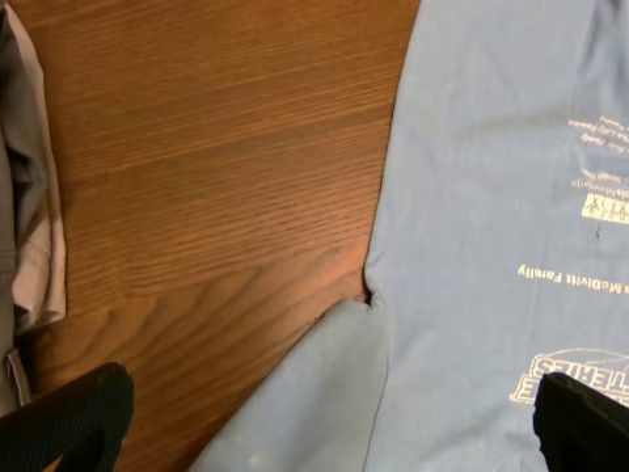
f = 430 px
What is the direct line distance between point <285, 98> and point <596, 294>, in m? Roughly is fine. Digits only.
0.26
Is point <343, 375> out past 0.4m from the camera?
no
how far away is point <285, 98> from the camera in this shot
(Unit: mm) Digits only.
310
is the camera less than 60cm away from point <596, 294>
yes
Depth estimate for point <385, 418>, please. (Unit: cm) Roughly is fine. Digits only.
27
